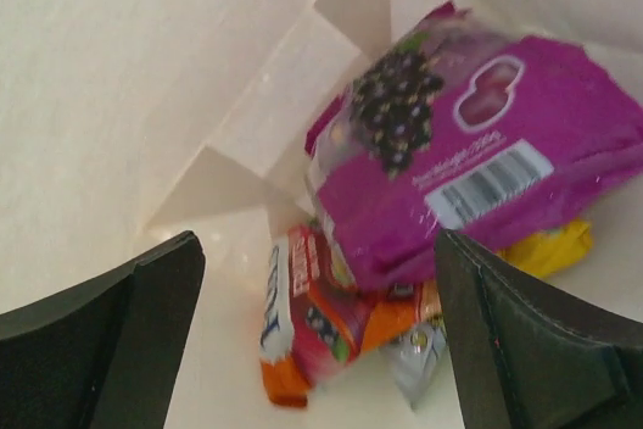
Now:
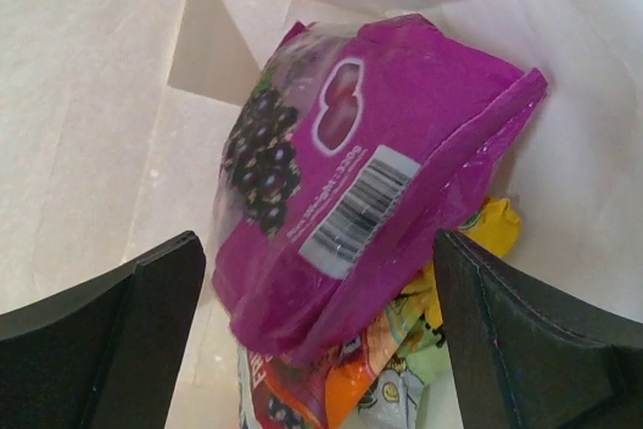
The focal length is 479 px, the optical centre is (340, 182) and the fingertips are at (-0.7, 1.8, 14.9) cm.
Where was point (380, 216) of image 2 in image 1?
[503, 195]
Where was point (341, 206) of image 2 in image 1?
[475, 175]
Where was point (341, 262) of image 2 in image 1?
[455, 219]
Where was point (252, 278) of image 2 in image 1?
[366, 203]
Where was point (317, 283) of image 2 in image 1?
[429, 227]
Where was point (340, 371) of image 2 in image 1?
[388, 306]
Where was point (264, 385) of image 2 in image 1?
[306, 295]
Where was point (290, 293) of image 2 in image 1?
[402, 226]
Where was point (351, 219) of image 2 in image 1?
[480, 189]
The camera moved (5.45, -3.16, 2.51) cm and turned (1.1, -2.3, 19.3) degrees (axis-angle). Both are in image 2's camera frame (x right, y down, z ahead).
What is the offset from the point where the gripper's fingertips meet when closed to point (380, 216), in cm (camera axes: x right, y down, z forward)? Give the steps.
Same point in image 1: (503, 195)
Lens distortion: small
Without the rotation = (503, 195) rotated by (-1.1, 2.3, -19.3) degrees = (521, 146)
Disparity in x = 521 - 380 = 141 px
Pixels from centre = 521 - 340 = 181 px
Depth = (focal length × move right - pixels from centre × move ahead) / disparity = (479 × 5.45 - 181 × 2.51) / 141 = (2610.55 - 454.31) / 141 = 2156.24 / 141 = 15.3 cm
Right of the camera = (x - centre x) × depth / focal length = (380 - 340) × 15.3 / 479 = 1.3 cm
Down from the camera = (y - centre y) × depth / focal length = (216 - 182) × 15.3 / 479 = 1.1 cm
Offset = (right, down, depth) - fingertips = (1.3, 1.1, 15.3) - (-0.7, 1.8, 14.9) = (2.0, -0.7, 0.4) cm
Between the fingers? maybe
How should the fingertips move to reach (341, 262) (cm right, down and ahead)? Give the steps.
Same point in image 1: (455, 219)
Lens distortion: small
Without the rotation = (455, 219) rotated by (-1.1, 2.3, -19.3) degrees = (483, 185)
Disparity in x = 483 - 341 = 142 px
Pixels from centre = 483 - 340 = 143 px
Depth = (focal length × move right - pixels from centre × move ahead) / disparity = (479 × 5.45 - 143 × 2.51) / 142 = (2610.55 - 358.93) / 142 = 2251.62 / 142 = 15.9 cm
Right of the camera = (x - centre x) × depth / focal length = (341 - 340) × 15.9 / 479 = 0.0 cm
Down from the camera = (y - centre y) × depth / focal length = (262 - 182) × 15.9 / 479 = 2.7 cm
Offset = (right, down, depth) - fingertips = (0.0, 2.7, 15.9) - (-0.7, 1.8, 14.9) = (0.7, 0.9, 1.0) cm
Between the fingers? maybe
